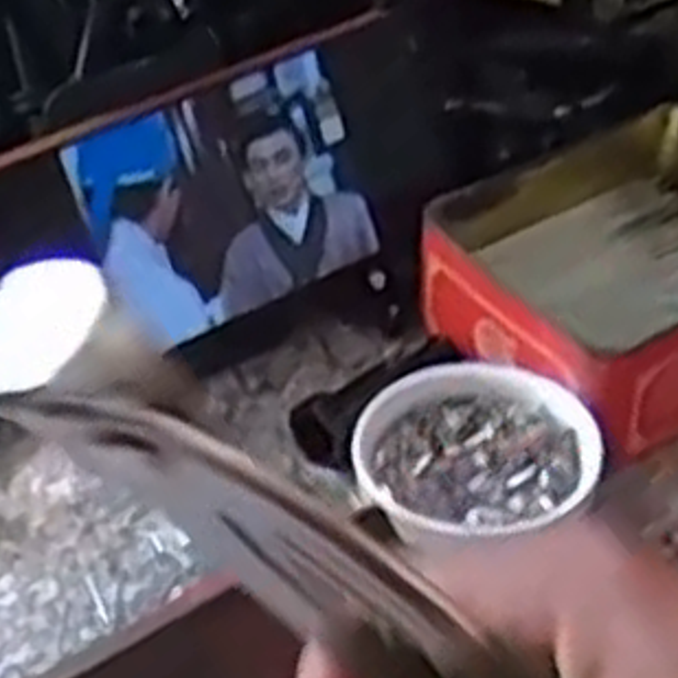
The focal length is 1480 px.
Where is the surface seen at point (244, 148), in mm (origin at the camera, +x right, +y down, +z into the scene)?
(-31, -62, 499)

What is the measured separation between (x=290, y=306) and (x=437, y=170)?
7.1 cm

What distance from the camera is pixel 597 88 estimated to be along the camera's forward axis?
654 mm

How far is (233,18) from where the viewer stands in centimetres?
55.3

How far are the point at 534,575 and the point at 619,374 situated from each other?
18.4cm

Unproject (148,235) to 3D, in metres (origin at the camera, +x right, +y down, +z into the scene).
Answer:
(-0.062, -0.033, 0.485)

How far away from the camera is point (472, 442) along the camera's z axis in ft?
1.52

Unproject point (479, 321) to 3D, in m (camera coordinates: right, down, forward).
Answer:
(0.046, -0.005, 0.497)

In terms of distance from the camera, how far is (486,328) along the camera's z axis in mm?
495

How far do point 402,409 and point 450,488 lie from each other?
0.03 metres

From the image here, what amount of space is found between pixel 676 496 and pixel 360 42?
0.599ft

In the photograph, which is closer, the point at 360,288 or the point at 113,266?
the point at 113,266

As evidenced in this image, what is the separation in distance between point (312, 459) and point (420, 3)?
22.0 cm

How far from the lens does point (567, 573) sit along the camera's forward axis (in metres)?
0.28

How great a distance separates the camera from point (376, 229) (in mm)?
526

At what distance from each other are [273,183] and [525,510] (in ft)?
0.47

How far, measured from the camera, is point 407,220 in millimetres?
529

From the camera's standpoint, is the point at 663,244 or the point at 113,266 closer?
the point at 113,266

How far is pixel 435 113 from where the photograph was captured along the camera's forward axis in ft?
1.77

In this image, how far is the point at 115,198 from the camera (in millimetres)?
477
